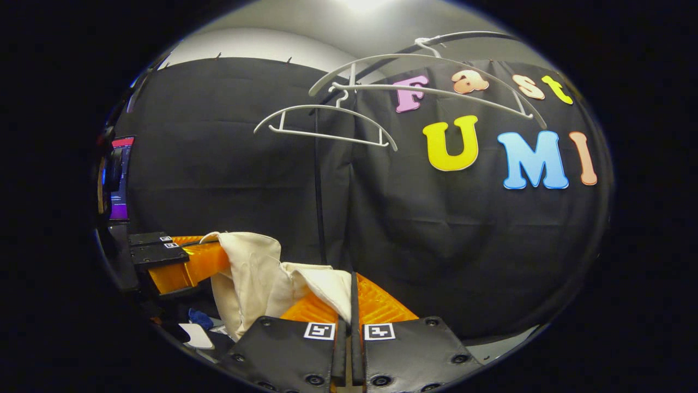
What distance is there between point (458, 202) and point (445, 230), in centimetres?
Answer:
15.3
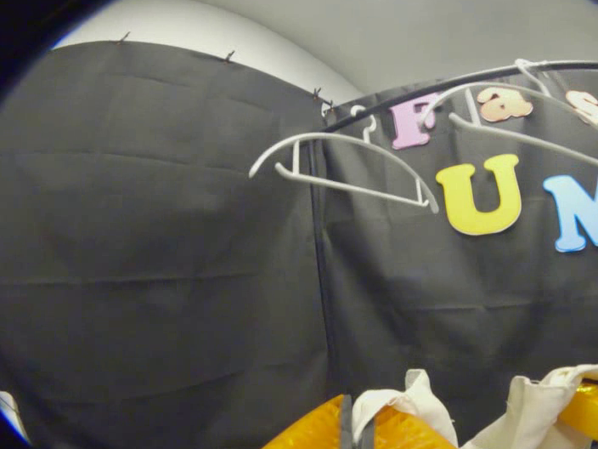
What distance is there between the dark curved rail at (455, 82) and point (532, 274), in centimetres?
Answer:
69.5
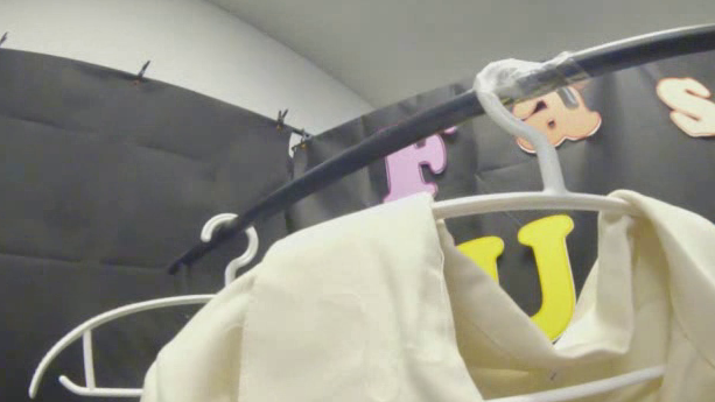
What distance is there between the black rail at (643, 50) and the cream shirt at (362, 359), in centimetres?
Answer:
23.0
